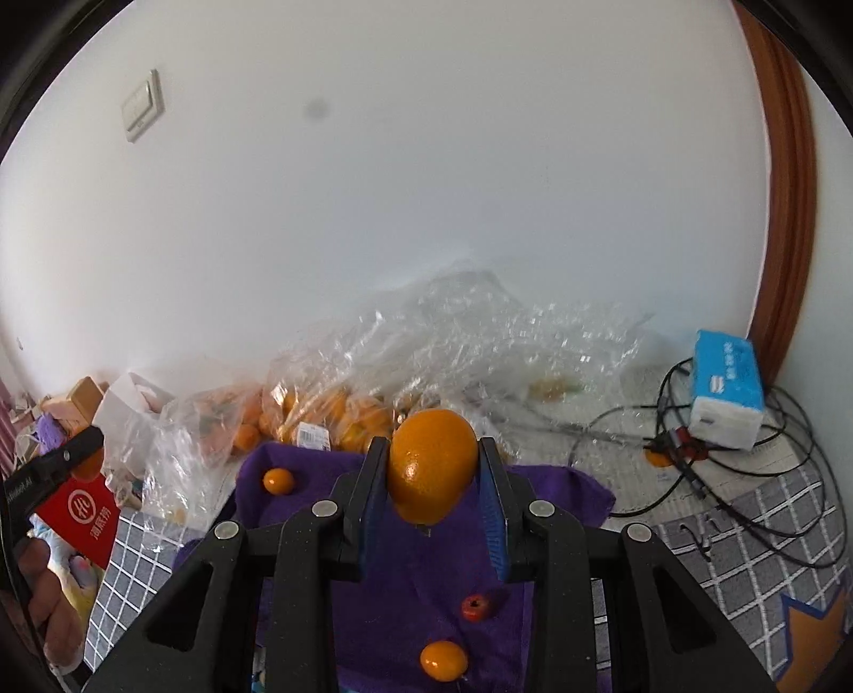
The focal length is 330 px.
Judging by the image, how wide do you think the orange at (433,456) is? ~29 mm
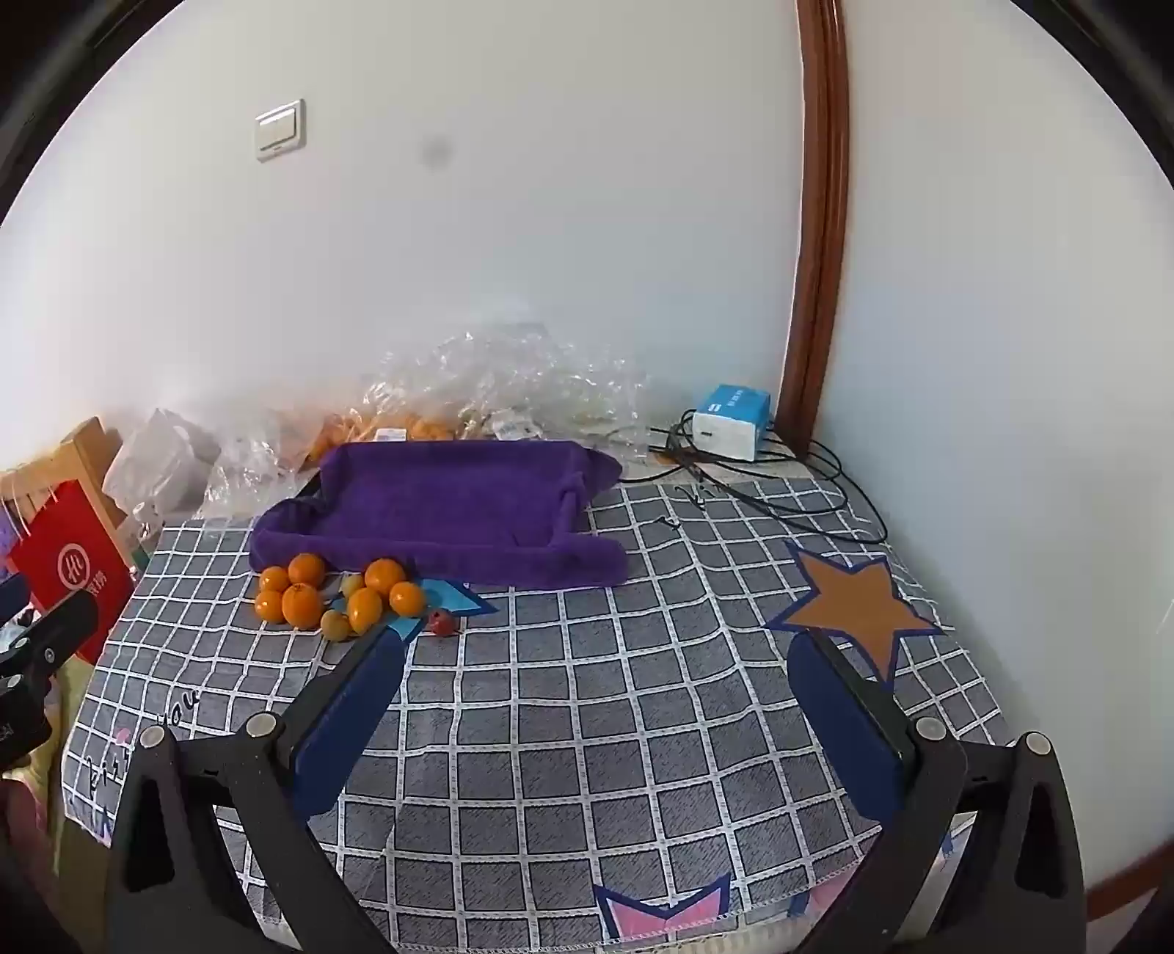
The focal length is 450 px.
Judging by the image, how wide do you think the blue-white box at (731,419) is? ~96 mm
